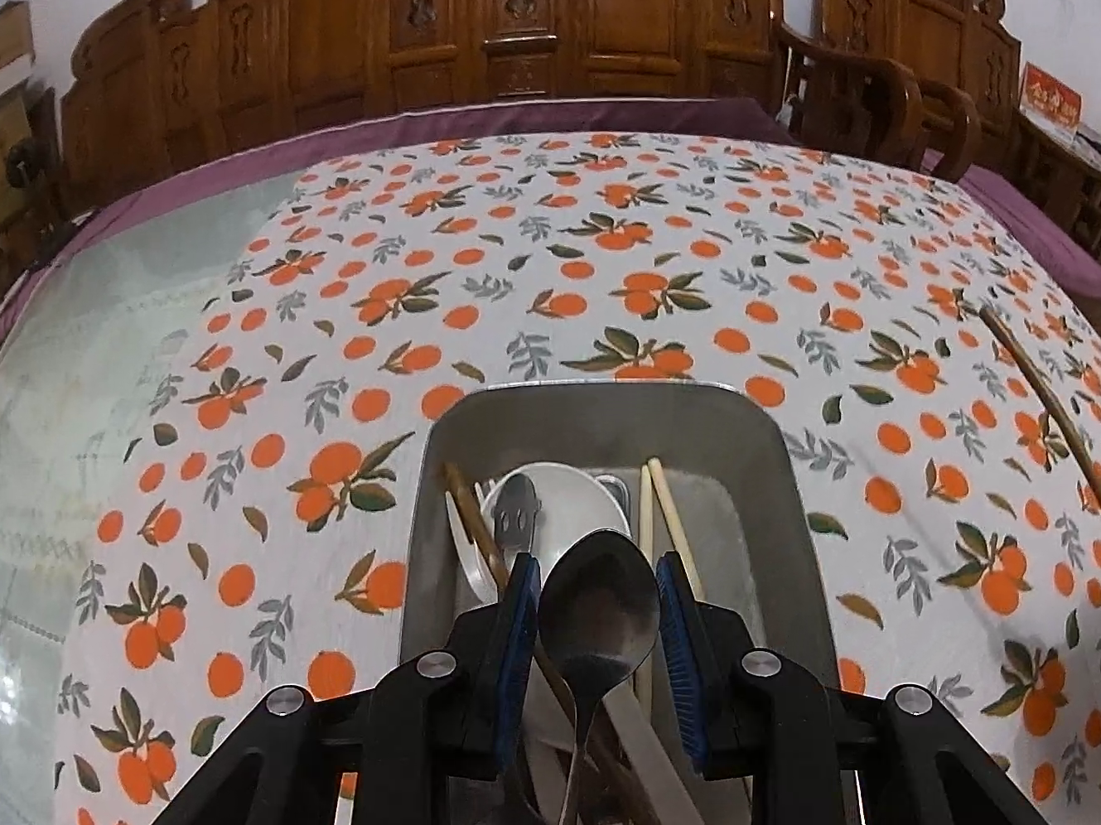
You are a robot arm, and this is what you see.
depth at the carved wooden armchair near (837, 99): 26.8 inches
